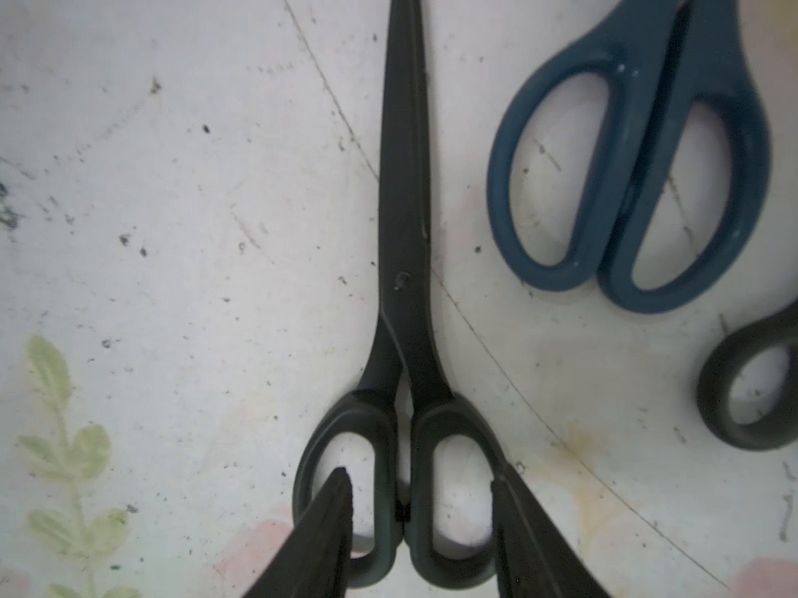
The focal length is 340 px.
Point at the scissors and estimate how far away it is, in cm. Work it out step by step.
Location: (664, 51)
Opposite edges: (490, 156), (770, 156)
Span in pixels = 770 − 490 = 280 px
True span ≈ 6.8 cm
Depth = focal length × true span / span in pixels = 340 × 6.8 / 280 = 8.3 cm
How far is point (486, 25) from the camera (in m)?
0.09
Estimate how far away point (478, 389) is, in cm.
10.7
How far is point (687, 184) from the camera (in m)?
0.09
